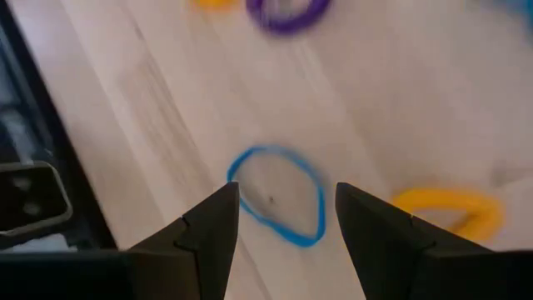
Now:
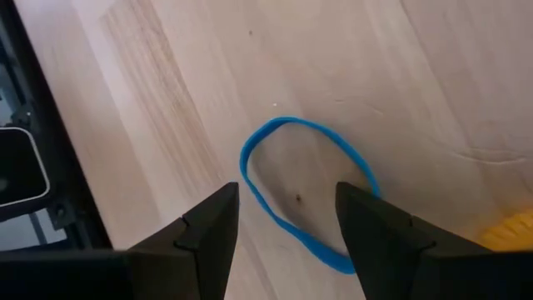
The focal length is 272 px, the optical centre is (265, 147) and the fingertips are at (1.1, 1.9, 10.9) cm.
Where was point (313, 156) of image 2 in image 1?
[281, 173]
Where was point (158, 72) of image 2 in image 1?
[164, 118]
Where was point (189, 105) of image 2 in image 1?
[188, 140]
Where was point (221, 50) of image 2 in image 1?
[211, 103]
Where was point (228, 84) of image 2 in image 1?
[217, 125]
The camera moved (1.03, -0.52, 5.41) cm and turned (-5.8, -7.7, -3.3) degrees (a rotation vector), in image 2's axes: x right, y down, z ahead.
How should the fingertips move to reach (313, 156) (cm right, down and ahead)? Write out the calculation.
Match in image 1: (281, 173)
Lens distortion: small
Corrected for the turn = (281, 173) rotated by (5.8, 7.7, 3.3) degrees = (317, 148)
Shift in y = 148 - 156 = -8 px, too small to triangulate
Depth ≈ 10.8 cm
Right of the camera = (x - centre x) · depth / focal length = (313 - 265) · 10.8 / 272 = 1.9 cm
Down from the camera = (y - centre y) · depth / focal length = (156 - 147) · 10.8 / 272 = 0.4 cm
From the fingertips = (right, down, depth) - fingertips = (1.9, 0.4, 10.8) - (1.1, 1.9, 10.9) = (0.8, -1.5, -0.1) cm
Is that point where the fingertips would close? maybe
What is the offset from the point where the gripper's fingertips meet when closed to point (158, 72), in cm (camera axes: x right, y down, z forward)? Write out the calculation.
Match in image 1: (164, 118)
Lens distortion: small
Corrected for the turn = (164, 118) rotated by (5.8, 7.7, 3.3) degrees = (205, 87)
Shift in x = 205 - 158 = 47 px
Pixels from centre = 205 - 265 = -60 px
Depth = (focal length · move right - pixels from centre · move ahead) / shift = (272 · 1.03 - (-60) · 5.41) / 47 = (280.16 - (-324.6)) / 47 = 604.76 / 47 = 12.9 cm
Right of the camera = (x - centre x) · depth / focal length = (158 - 265) · 12.9 / 272 = -5.1 cm
Down from the camera = (y - centre y) · depth / focal length = (72 - 147) · 12.9 / 272 = -3.6 cm
From the fingertips = (right, down, depth) - fingertips = (-5.1, -3.6, 12.9) - (1.1, 1.9, 10.9) = (-6.2, -5.5, 2.0) cm
Is that point where the fingertips would close? no
